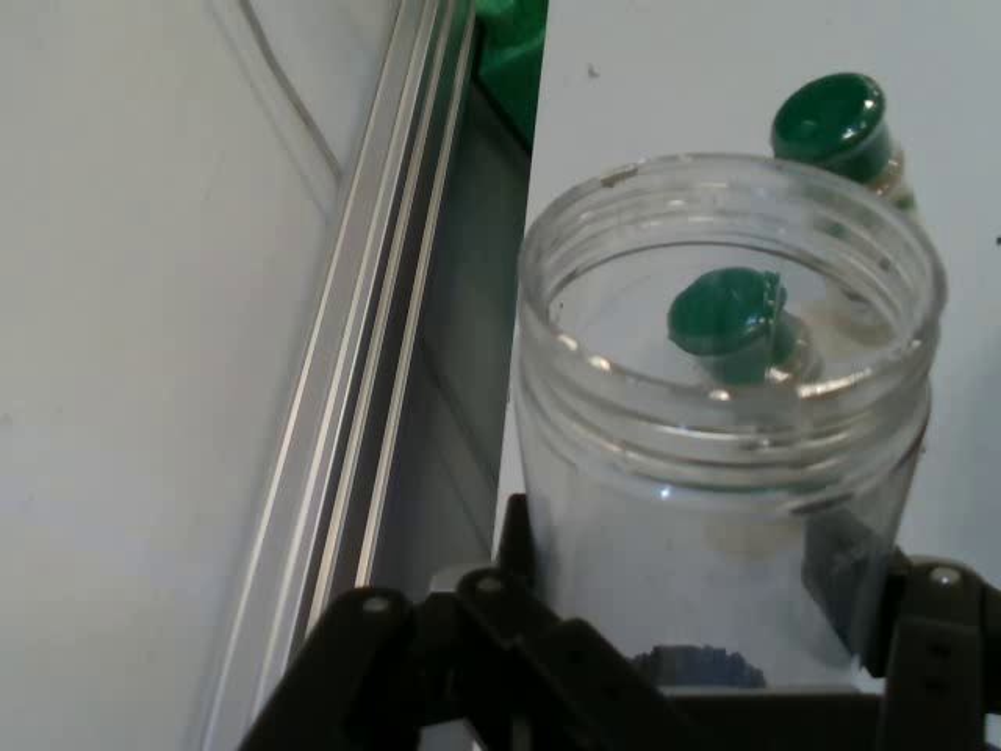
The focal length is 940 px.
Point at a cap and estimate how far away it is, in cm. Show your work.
Position in the image: (829, 125)
Edge pixels: (784, 105), (891, 137)
Size in pixels = √((891 − 784)² + (137 − 105)²) = 112 px
Physical size ≈ 3.6 cm
Distance from the camera = focal length × physical size ÷ size in pixels = 940 × 3.6 ÷ 112 = 30.2 cm
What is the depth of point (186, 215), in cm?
61.3
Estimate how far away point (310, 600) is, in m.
0.499
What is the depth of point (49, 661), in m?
0.454
